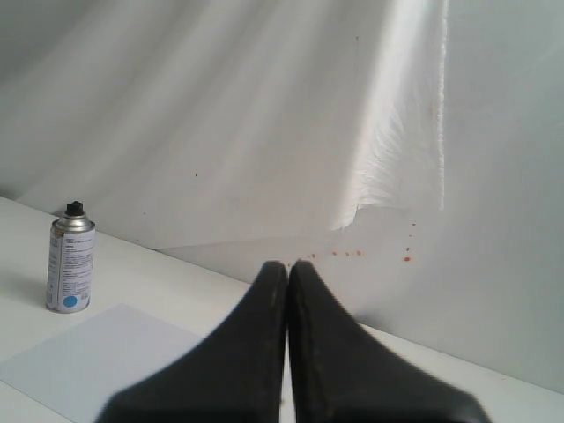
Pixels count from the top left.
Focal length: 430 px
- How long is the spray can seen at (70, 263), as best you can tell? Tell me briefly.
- The estimated length of the spray can seen at (70, 263) is 16.9 cm.
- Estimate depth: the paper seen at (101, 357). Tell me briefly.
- The camera sees the paper seen at (101, 357) at a depth of 57.4 cm.
